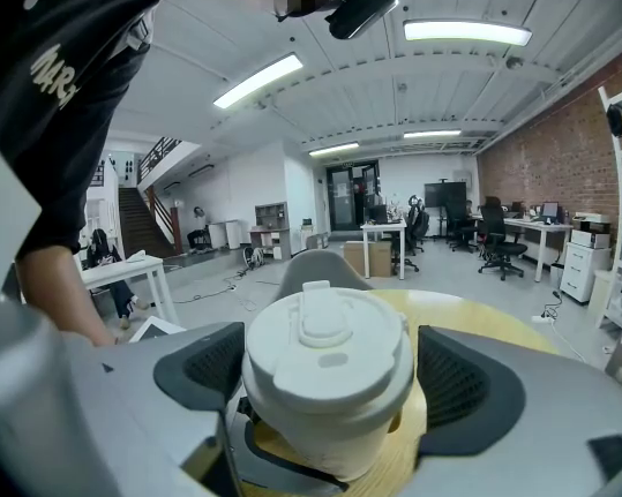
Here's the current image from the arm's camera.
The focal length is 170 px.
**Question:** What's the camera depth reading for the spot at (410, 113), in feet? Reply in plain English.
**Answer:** Its depth is about 8.4 ft.

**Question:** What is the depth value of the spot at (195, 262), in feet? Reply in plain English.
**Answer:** Somewhere near 11.4 ft.

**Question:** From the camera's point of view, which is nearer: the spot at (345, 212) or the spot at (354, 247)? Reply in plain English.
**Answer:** The nearer one is the spot at (354, 247).

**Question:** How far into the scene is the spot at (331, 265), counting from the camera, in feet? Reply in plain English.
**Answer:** Close to 2.7 ft.

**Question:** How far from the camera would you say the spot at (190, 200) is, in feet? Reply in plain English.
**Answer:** Maybe 17.6 ft.

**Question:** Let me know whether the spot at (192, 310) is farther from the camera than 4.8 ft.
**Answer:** yes

